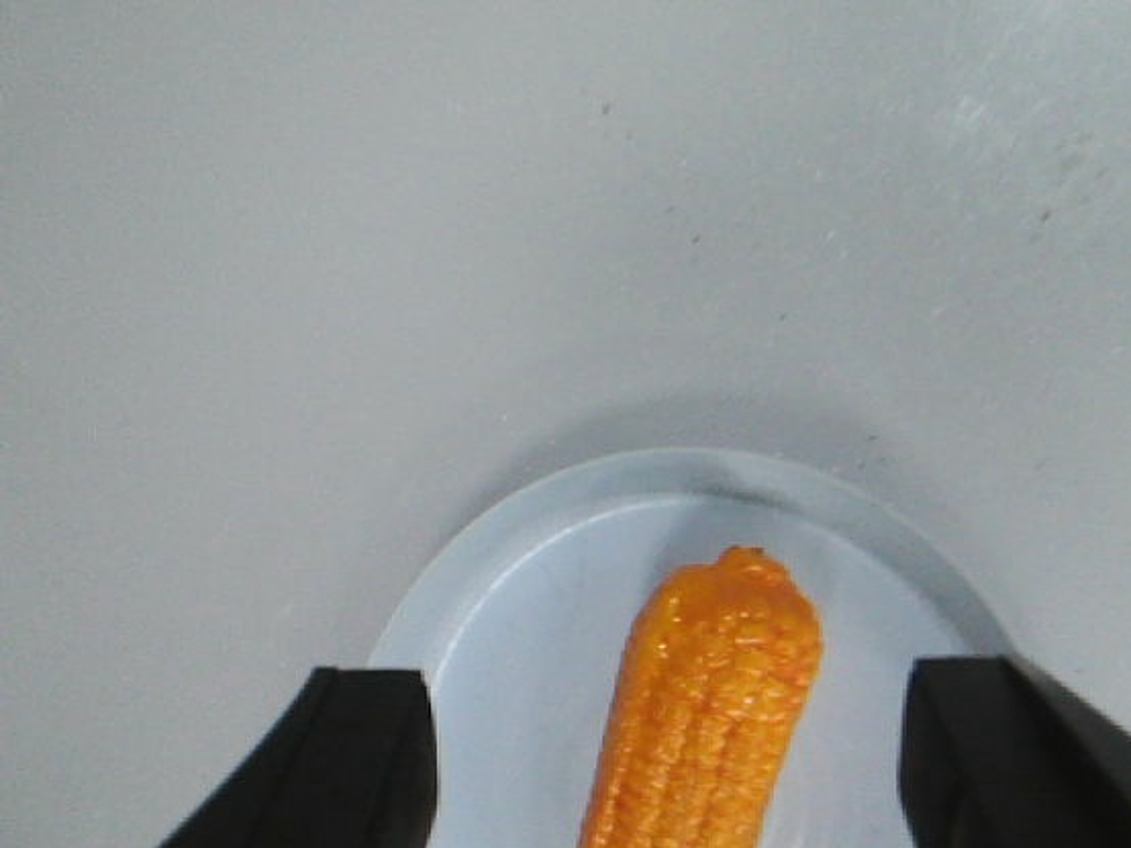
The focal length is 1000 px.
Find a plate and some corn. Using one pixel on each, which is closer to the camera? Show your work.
Plate: at (515, 624), depth ≈ 27.6 cm
Corn: at (723, 648), depth ≈ 22.0 cm
Comparison: 22.0 < 27.6
Answer: corn
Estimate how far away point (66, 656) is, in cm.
30.6
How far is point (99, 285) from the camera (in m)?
0.301
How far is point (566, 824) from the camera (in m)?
0.273
